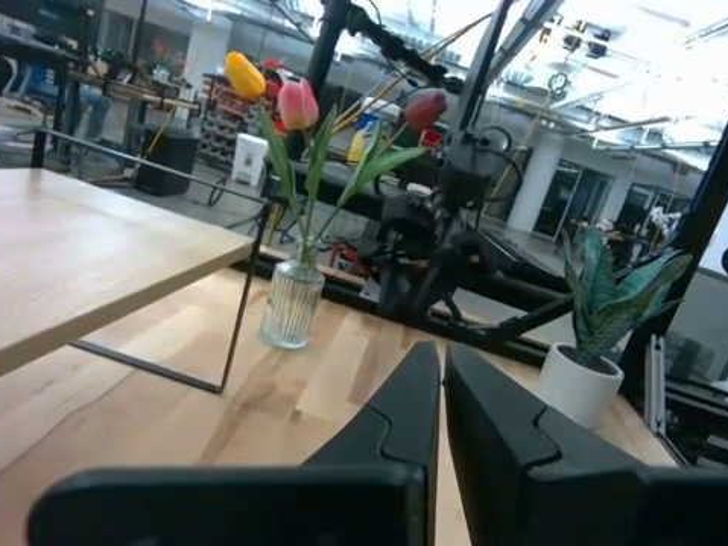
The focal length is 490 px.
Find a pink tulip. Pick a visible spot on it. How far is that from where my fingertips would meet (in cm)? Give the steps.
Where the fingertips would meet: pixel (443, 364), depth ≈ 11.0 cm
Pink tulip: pixel (297, 101), depth ≈ 53.6 cm
Ahead = object depth - fingertip depth = 53.6 - 11.0 = 42.6 cm
Right of the fingertips ≈ -12.0 cm
Down from the fingertips ≈ -21.2 cm
Total distance = sqrt(ahead^2 + right^2 + down^2) = sqrt(42.6^2 + (-12.0)^2 + (-21.2)^2) = 49.1 cm
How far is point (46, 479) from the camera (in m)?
0.30
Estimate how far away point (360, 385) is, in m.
0.53
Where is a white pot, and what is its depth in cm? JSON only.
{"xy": [578, 388], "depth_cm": 61.9}
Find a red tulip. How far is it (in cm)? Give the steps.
Pixel: (426, 108)
Edge pixels: (411, 125), (440, 92)
Apparent size = sqrt((440 - 411)^2 + (125 - 92)^2) = 44 px
Physical size ≈ 5.6 cm
Distance from the camera = focal length * physical size / apparent size = 490 * 5.6 / 44 = 62.4 cm
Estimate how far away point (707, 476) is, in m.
0.04
